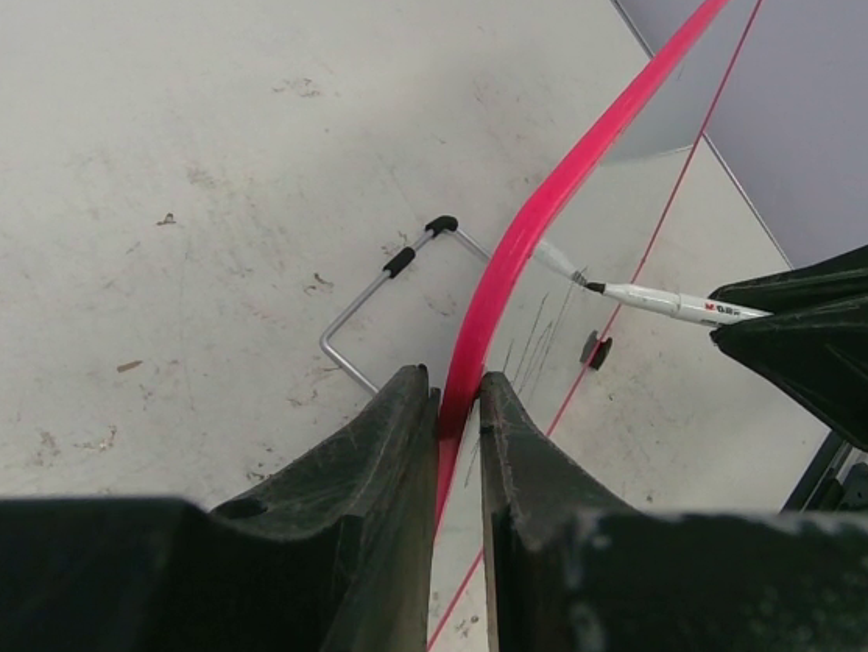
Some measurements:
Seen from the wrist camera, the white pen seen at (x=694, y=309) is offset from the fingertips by 3.4 in to the right.
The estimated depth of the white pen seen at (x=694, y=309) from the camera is 10.1 in.
